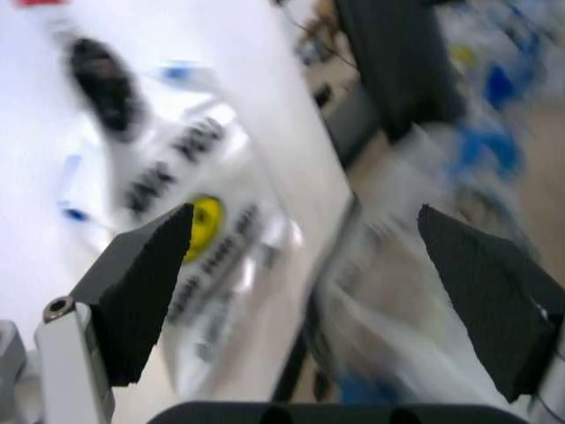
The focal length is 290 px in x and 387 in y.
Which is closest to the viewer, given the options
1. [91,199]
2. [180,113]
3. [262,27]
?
[91,199]

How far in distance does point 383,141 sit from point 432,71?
37.8 cm

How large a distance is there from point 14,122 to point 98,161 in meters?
0.103

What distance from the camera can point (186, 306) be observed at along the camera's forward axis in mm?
467

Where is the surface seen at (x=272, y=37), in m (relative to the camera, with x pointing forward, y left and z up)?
(0.717, 0.022, 0.333)

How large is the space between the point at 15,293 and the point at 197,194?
0.247 metres

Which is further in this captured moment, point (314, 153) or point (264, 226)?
point (314, 153)

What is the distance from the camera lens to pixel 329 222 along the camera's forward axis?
804mm

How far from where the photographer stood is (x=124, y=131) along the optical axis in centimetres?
42.8

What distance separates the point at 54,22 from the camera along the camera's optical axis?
15.33 inches

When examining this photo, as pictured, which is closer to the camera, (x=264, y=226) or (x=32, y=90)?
(x=32, y=90)

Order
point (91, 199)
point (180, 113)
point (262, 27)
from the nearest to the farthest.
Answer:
point (91, 199) → point (180, 113) → point (262, 27)

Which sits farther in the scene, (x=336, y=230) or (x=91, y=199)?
(x=336, y=230)

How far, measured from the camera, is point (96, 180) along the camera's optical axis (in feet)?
1.155

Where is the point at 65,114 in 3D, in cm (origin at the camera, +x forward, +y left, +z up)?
(38.8, 29.5, 10.3)

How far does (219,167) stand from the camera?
505mm

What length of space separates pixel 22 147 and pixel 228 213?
28.5 centimetres

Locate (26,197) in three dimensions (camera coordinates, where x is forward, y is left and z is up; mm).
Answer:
(352, 315, 16)

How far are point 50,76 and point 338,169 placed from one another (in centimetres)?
68.7

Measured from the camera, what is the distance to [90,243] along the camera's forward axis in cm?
39.3

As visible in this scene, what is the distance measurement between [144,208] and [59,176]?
11.0 centimetres

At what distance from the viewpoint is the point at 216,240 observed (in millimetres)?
502

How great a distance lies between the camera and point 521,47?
0.741 m
